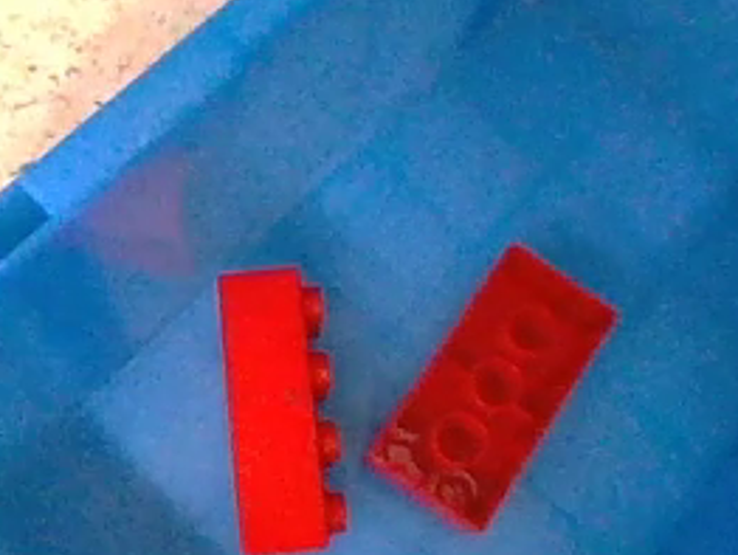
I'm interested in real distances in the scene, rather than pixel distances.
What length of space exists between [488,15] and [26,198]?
0.529 ft

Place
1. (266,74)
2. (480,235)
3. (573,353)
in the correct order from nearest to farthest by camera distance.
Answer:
(266,74), (573,353), (480,235)

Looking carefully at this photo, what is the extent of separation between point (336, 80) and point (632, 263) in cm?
10.9

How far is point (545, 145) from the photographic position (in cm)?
30.6

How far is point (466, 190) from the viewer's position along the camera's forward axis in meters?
0.301

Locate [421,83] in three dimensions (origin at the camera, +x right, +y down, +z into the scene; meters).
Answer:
(0.014, -0.053, 0.296)

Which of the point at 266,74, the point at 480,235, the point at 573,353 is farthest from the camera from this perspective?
the point at 480,235

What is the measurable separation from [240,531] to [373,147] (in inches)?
4.35

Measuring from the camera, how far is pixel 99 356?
0.837ft

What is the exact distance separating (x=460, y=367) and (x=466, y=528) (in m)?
0.038

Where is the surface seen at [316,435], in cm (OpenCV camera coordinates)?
(-1.2, 3.5, 25.1)

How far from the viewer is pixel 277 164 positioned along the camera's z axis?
0.248 metres

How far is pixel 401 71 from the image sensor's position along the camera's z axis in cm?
27.2

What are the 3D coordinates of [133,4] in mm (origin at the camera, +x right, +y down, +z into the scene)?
(-66, -77, 306)

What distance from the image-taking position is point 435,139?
303mm

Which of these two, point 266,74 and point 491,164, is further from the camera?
point 491,164

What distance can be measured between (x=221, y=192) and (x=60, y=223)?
0.059 meters

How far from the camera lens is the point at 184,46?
185mm

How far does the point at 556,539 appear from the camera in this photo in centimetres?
27.9

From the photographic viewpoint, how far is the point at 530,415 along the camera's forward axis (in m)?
0.266

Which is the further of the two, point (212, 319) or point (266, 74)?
point (212, 319)

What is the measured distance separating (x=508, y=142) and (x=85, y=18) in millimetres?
123
